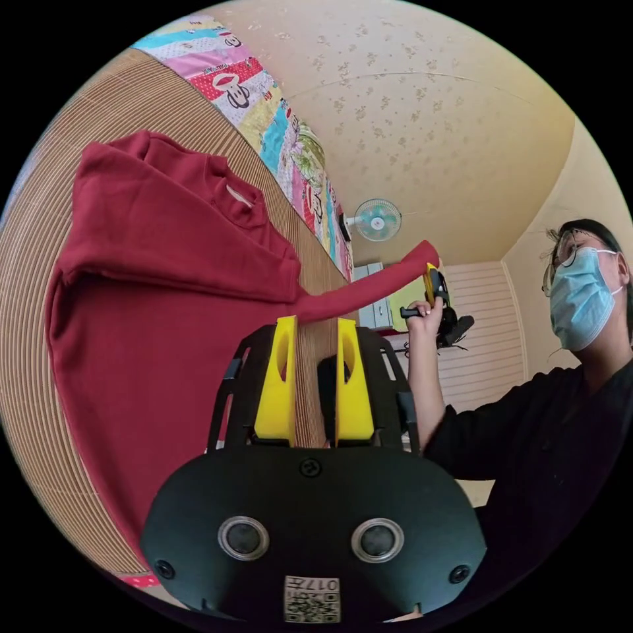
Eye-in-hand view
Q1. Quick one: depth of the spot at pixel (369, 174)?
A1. Approx. 1.031 m.

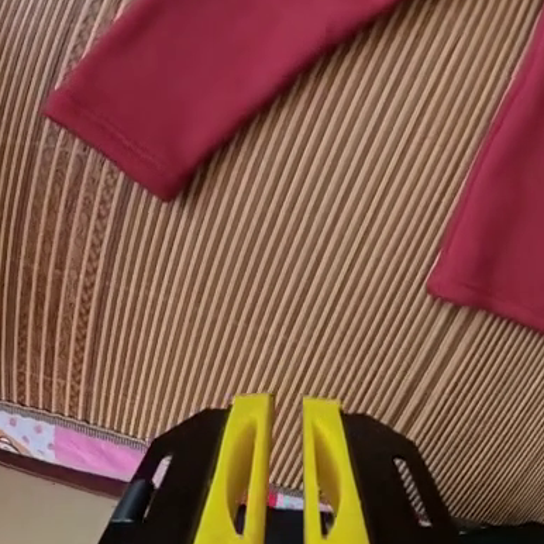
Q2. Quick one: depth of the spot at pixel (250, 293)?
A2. Approx. 0.270 m.

